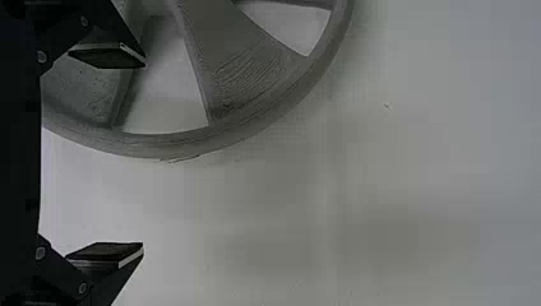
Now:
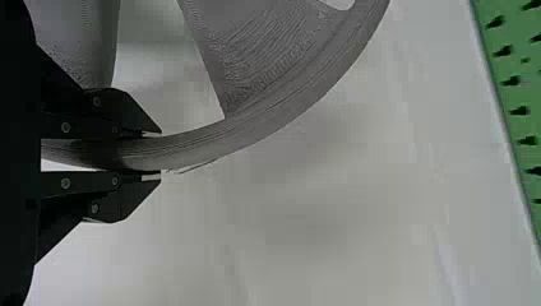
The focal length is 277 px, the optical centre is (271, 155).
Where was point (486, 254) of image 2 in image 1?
out of view
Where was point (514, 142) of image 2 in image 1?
out of view
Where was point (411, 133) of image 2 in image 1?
out of view
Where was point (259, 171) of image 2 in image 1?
[390, 224]
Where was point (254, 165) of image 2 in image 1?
[384, 214]
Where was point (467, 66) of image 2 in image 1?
out of view
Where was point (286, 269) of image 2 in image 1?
out of view
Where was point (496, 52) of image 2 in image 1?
out of view
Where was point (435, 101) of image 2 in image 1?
out of view
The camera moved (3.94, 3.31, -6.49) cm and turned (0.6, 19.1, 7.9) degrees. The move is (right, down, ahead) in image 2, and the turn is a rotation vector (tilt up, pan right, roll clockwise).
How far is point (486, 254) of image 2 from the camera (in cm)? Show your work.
Same point in image 1: out of view, so can't triangulate
Depth by eye ~ 41.6 cm
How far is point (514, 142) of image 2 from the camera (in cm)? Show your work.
Same point in image 1: out of view, so can't triangulate
Depth by eye ~ 45.4 cm
